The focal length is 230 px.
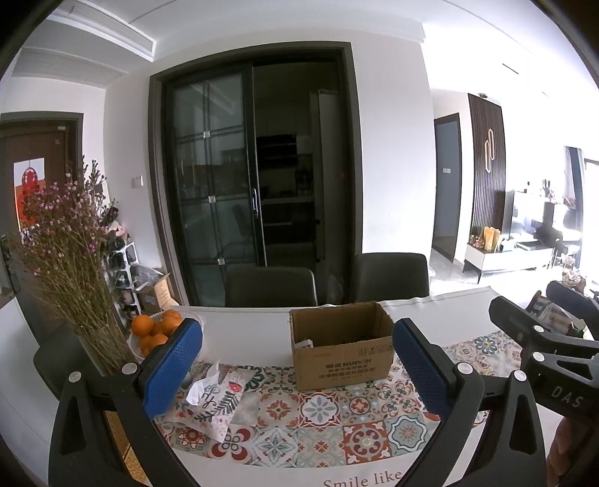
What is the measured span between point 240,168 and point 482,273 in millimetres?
2861

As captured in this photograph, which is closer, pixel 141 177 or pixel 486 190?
pixel 141 177

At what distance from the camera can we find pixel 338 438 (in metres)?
0.359

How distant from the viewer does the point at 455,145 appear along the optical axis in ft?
8.186

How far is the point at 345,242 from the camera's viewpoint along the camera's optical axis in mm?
1854

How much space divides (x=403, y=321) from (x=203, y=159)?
5.917 feet

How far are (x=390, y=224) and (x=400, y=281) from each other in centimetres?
71.6

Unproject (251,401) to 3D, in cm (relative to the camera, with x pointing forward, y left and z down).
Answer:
(46.4, 10.9, 35.1)

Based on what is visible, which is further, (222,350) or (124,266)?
(124,266)

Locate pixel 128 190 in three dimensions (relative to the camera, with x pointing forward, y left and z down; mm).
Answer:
(1504, 1418, -542)

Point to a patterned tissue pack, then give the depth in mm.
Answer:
(217, 401), 402 mm

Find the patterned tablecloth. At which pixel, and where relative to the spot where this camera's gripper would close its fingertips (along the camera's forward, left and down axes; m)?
[322,423], offset (0.269, -0.056, 0.331)

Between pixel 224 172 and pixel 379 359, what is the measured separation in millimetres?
1584

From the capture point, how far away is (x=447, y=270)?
2.623m

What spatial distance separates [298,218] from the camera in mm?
1998

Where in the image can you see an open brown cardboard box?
(343, 345)

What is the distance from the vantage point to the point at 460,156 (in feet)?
7.560

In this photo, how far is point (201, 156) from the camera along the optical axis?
5.044 ft

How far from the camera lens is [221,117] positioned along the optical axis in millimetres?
1429

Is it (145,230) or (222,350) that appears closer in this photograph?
(222,350)
